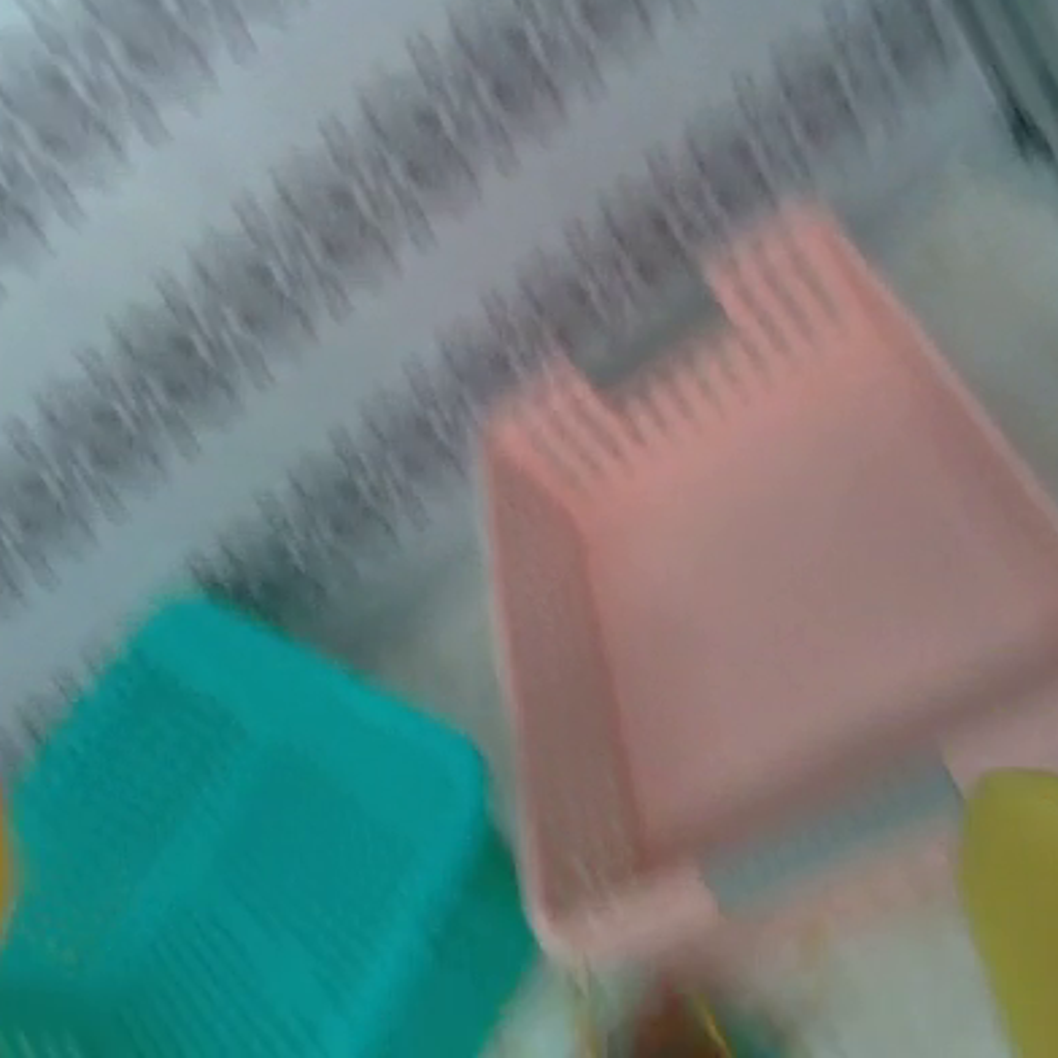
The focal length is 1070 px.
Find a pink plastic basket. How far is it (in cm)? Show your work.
Location: (797, 605)
Opposite edges: (510, 706), (1026, 473)
Size in the image = √((1026 - 510)² + (706 - 473)²) = 566 px
Physical size ≈ 22.8 cm
Depth = focal length × physical size / size in the image = 1070 × 22.8 / 566 = 43.1 cm
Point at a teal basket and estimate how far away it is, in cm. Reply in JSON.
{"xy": [271, 870], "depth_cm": 57.0}
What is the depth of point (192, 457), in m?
0.603
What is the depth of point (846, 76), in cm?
58.1
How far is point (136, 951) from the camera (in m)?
0.600
